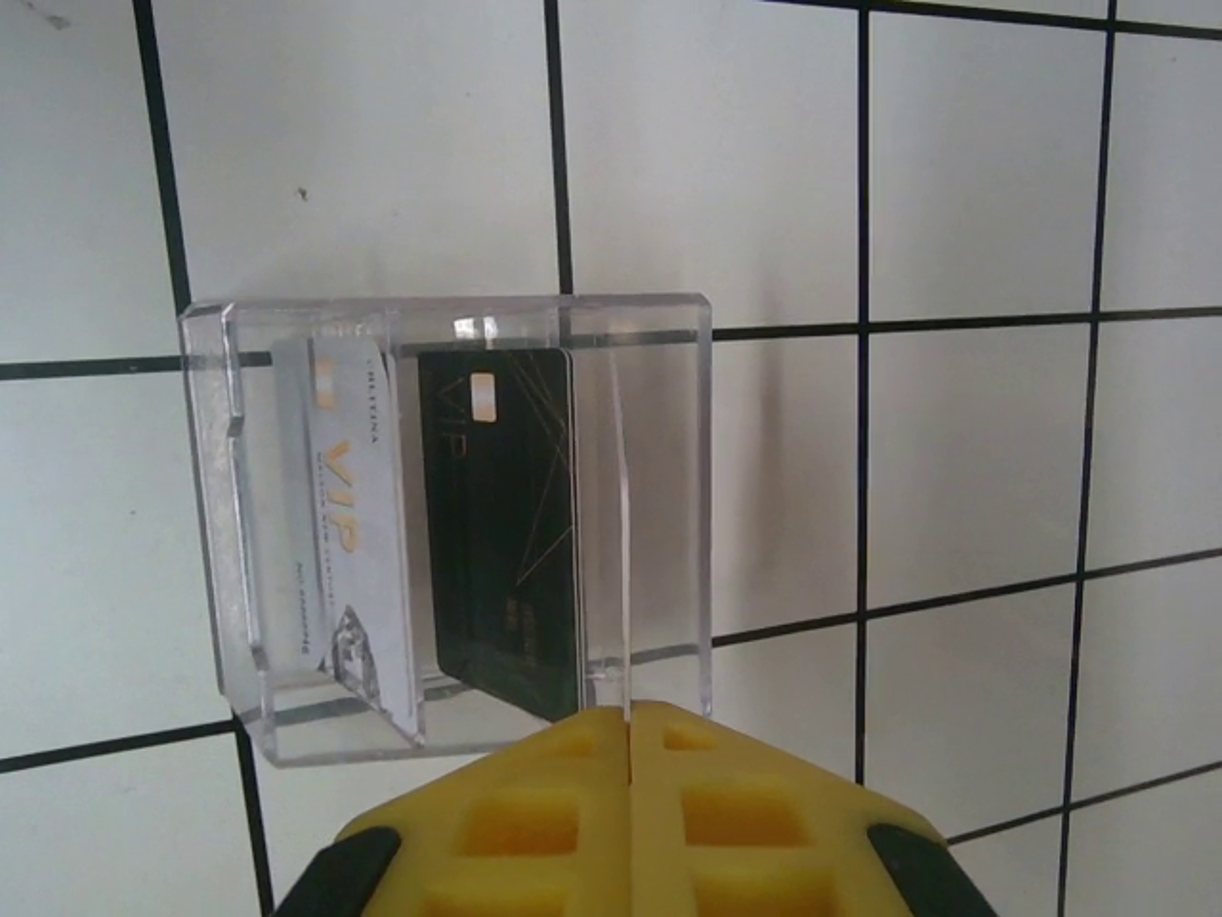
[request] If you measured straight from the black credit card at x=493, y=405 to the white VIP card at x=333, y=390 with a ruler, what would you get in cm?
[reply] 3.7 cm
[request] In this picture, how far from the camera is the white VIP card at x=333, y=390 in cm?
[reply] 17.2 cm
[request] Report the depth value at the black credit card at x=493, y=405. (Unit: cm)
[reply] 17.0 cm
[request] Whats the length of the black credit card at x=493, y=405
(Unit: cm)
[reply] 8.3 cm
